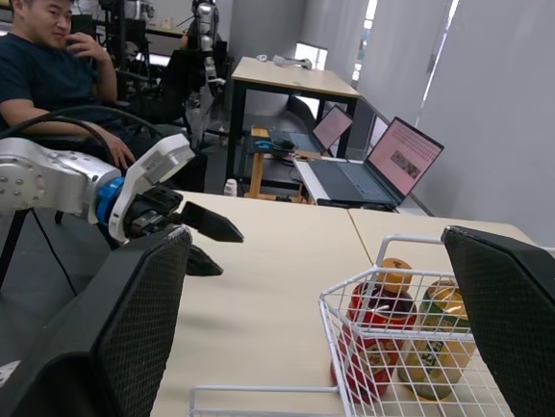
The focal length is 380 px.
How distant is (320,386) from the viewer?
39.6cm

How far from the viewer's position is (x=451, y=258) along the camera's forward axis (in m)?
0.101

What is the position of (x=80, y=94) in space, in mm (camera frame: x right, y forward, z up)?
(-657, 1253, 378)

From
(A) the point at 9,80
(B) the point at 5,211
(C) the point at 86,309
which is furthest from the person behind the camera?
(A) the point at 9,80

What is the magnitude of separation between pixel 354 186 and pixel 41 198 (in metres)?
0.882

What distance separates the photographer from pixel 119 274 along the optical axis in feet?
0.229

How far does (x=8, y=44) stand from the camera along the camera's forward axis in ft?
3.393

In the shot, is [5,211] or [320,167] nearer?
[5,211]

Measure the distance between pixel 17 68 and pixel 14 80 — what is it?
0.037 meters

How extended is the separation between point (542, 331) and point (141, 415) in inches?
2.94

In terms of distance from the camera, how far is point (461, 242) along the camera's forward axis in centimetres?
9.5

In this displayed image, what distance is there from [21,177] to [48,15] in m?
0.959

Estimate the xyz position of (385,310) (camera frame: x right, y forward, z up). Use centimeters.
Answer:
(9.5, 33.0, -9.0)

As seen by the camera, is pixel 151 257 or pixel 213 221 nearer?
pixel 151 257

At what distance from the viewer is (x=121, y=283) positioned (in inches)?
2.67

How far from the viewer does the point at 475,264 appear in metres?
0.087

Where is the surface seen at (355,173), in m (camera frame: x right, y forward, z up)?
(0.249, 1.199, 0.112)

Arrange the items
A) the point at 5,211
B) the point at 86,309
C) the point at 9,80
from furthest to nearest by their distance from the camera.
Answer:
1. the point at 9,80
2. the point at 5,211
3. the point at 86,309

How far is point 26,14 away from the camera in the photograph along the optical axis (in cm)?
103.1

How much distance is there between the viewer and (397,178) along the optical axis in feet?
3.620

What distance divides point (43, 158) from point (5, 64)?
90.9 centimetres

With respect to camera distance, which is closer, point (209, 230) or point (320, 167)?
point (209, 230)
